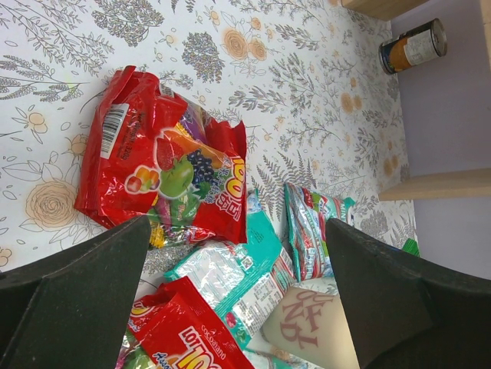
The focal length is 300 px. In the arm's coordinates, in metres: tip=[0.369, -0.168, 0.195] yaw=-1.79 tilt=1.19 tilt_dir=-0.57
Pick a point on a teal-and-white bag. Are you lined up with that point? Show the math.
Teal-and-white bag: pixel (238, 280)
Where the gripper would land if lowered vertically: (117, 231)
Error right in the picture ≈ 0.123 m
Error up in the picture ≈ -0.050 m
Picture right, in the arm's axes = (cos(yaw), sin(yaw)) = (cos(-1.79), sin(-1.79)) = (-0.217, -0.976)
Picture up, in the arm's axes = (-sin(yaw), cos(yaw)) = (0.976, -0.217)
Move = error right × picture right + error up × picture up = 0.123 × (-0.217, -0.976) + (-0.050) × (0.976, -0.217) = (-0.075, -0.109) m
Target = tip + move = (0.369, -0.168) + (-0.075, -0.109) = (0.294, -0.277) m
Length of the move = √((-0.075)² + (-0.109)²) = 0.132 m
Lined up (within 0.02 m)? 0.132 ≥ 0.02, so no
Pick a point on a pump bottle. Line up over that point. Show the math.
Pump bottle: pixel (307, 326)
Where the gripper would land if lowered vertically: (117, 231)
Error right in the picture ≈ 0.181 m
Error up in the picture ≈ -0.097 m
Picture right, in the arm's axes = (cos(yaw), sin(yaw)) = (cos(-1.79), sin(-1.79)) = (-0.217, -0.976)
Picture up, in the arm's axes = (-sin(yaw), cos(yaw)) = (0.976, -0.217)
Move = error right × picture right + error up × picture up = 0.181 × (-0.217, -0.976) + (-0.097) × (0.976, -0.217) = (-0.134, -0.156) m
Target = tip + move = (0.369, -0.168) + (-0.134, -0.156) = (0.235, -0.324) m
Length of the move = √((-0.134)² + (-0.156)²) = 0.206 m
Already lined up (within 0.02 m)? 0.206 ≥ 0.02, so no
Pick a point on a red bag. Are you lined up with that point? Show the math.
Red bag: pixel (166, 181)
Where the gripper would land if lowered vertically: (117, 231)
Error right in the picture ≈ 0.017 m
Error up in the picture ≈ 0.041 m
Picture right, in the arm's axes = (cos(yaw), sin(yaw)) = (cos(-1.79), sin(-1.79)) = (-0.217, -0.976)
Picture up, in the arm's axes = (-sin(yaw), cos(yaw)) = (0.976, -0.217)
Move = error right × picture right + error up × picture up = 0.017 × (-0.217, -0.976) + 0.041 × (0.976, -0.217) = (0.036, -0.025) m
Target = tip + move = (0.369, -0.168) + (0.036, -0.025) = (0.405, -0.193) m
Length of the move = √(0.036² + (-0.025)²) = 0.044 m
Lined up (within 0.02 m)? 0.044 ≥ 0.02, so no
